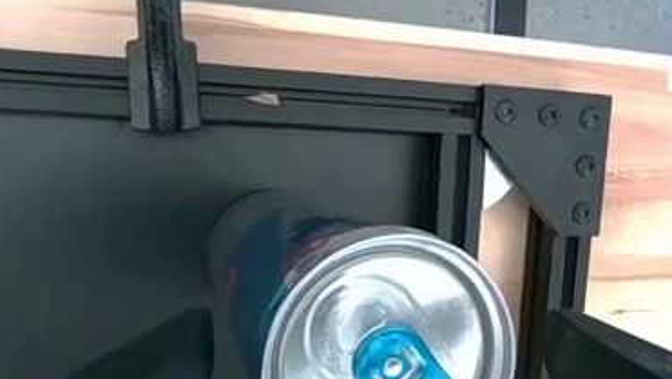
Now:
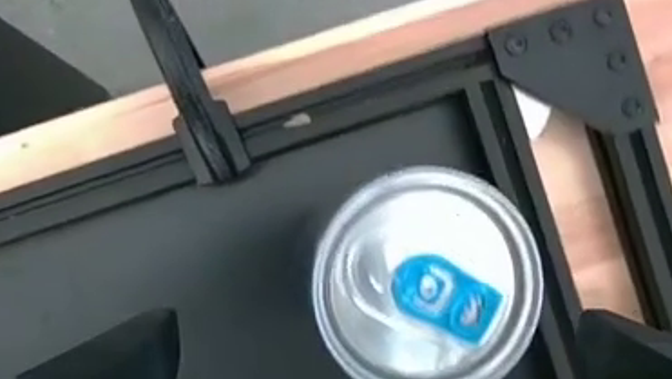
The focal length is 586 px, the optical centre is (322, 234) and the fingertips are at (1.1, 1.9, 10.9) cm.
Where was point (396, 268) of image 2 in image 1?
[365, 334]
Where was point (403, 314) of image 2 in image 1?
out of view
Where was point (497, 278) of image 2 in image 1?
[460, 375]
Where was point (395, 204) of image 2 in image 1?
[386, 262]
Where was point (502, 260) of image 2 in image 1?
[472, 357]
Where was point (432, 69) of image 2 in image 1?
[418, 102]
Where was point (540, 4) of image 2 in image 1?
[538, 81]
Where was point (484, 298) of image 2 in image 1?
out of view
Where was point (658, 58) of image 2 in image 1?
[613, 174]
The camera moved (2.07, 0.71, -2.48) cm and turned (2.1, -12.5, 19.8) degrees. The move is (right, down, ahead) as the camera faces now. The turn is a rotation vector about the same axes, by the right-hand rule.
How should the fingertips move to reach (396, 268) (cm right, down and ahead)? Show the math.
In image 1: (365, 334)
Lens distortion: small
With the camera's turn undone = (365, 334) rotated by (-2.1, 12.5, -19.8) degrees = (534, 317)
Parallax in x = 534 - 396 = 138 px
Pixels from centre = 534 - 322 = 212 px
Depth = (focal length * move right - pixels from centre * move ahead) / parallax = (586 * 2.07 - 212 * (-2.48)) / 138 = (1213.02 - (-525.76)) / 138 = 1738.78 / 138 = 12.6 cm
Right of the camera = (x - centre x) * depth / focal length = (396 - 322) * 12.6 / 586 = 1.6 cm
Down from the camera = (y - centre y) * depth / focal length = (268 - 234) * 12.6 / 586 = 0.7 cm
From the fingertips = (right, down, depth) - fingertips = (1.6, 0.7, 12.6) - (1.1, 1.9, 10.9) = (0.5, -1.2, 1.7) cm
Between the fingers? no
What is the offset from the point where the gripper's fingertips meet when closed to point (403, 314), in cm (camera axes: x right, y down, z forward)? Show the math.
In image 1: out of view, so can't triangulate
Depth ≈ 12.8 cm
Right of the camera = (x - centre x) * depth / focal length = (403 - 322) * 12.8 / 586 = 1.8 cm
Down from the camera = (y - centre y) * depth / focal length = (314 - 234) * 12.8 / 586 = 1.7 cm
From the fingertips = (right, down, depth) - fingertips = (1.8, 1.7, 12.8) - (1.1, 1.9, 10.9) = (0.7, -0.2, 1.9) cm
Between the fingers? no
